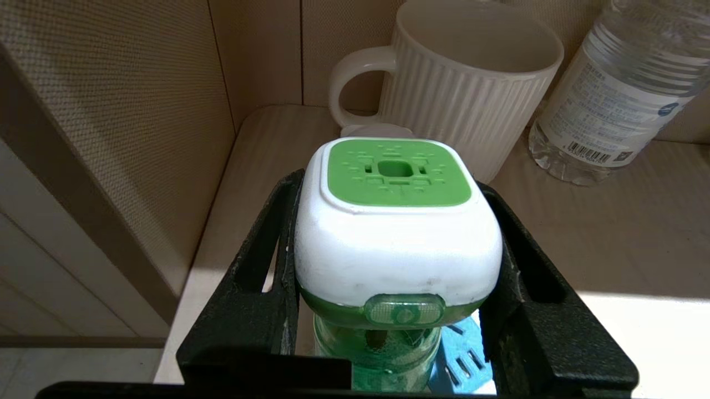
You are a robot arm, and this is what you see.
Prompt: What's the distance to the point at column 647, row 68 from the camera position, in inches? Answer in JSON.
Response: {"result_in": 7.9}

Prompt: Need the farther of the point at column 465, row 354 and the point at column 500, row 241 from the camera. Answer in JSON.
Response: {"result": "point at column 465, row 354"}

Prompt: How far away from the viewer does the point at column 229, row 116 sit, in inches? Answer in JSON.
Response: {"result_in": 10.3}

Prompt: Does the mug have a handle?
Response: Yes, the mug has a handle.

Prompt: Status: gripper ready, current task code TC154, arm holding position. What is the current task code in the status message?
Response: The current task code is TC154.

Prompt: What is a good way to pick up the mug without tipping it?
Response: Grip its handle and keep it upright.

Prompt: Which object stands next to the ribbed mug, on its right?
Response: A clear plastic bottle

